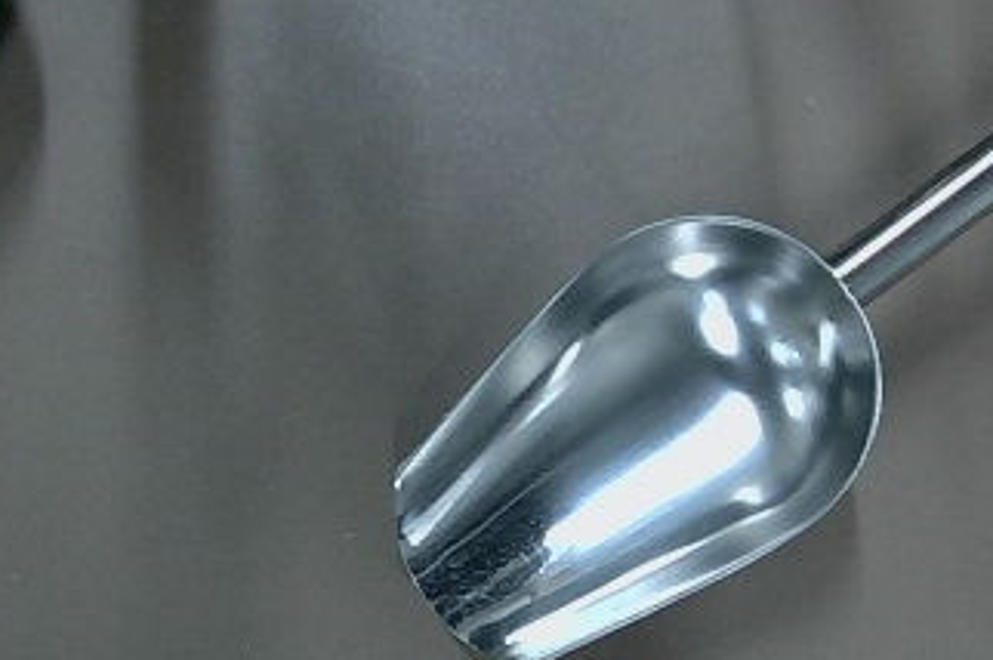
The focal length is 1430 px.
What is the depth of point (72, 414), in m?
0.433
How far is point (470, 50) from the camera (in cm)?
46.3
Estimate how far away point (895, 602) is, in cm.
43.0
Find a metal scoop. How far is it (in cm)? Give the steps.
Position in the image: (673, 420)
Edges: (447, 625), (965, 154)
Size in the image = √((965 - 447)² + (625 - 154)²) = 700 px
Real size ≈ 20.3 cm
Distance = focal length × real size / size in the image = 1430 × 20.3 / 700 = 41.5 cm
